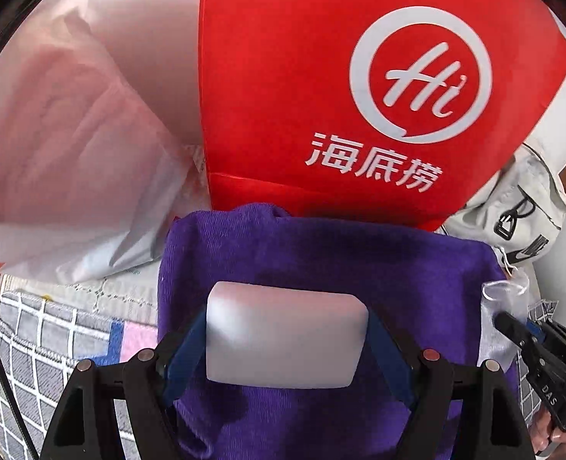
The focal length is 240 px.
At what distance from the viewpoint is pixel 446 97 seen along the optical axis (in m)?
0.090

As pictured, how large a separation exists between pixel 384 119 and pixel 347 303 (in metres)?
0.100

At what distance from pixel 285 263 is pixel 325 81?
0.127 m

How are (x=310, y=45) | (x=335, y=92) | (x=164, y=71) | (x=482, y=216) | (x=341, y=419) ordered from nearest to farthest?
(x=310, y=45) → (x=335, y=92) → (x=341, y=419) → (x=164, y=71) → (x=482, y=216)

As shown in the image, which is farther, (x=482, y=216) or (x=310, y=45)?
(x=482, y=216)

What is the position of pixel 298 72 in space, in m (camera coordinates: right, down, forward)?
(0.007, -0.075, 0.094)

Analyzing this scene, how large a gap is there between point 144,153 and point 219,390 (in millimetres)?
156

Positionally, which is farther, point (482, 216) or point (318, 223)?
point (482, 216)

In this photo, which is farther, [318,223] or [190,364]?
[318,223]

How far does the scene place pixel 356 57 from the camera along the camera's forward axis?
8.3 cm

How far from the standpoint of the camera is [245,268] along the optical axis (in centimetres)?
16.8

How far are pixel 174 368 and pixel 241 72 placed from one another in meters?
0.128

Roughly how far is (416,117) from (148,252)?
0.195 meters

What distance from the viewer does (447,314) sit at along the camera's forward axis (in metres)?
0.185

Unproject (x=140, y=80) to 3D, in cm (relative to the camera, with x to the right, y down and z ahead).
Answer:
(-12.4, -13.3, 14.7)

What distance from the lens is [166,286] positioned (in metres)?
0.126

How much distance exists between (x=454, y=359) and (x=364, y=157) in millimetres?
211

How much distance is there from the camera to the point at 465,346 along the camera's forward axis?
16.9 cm

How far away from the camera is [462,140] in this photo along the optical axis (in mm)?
111

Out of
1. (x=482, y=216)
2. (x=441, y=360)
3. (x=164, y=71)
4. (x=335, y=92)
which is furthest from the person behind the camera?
(x=482, y=216)

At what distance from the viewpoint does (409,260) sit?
0.202m

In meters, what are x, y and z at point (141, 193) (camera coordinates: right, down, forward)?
(-0.091, -0.025, 0.131)

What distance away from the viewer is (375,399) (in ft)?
0.455
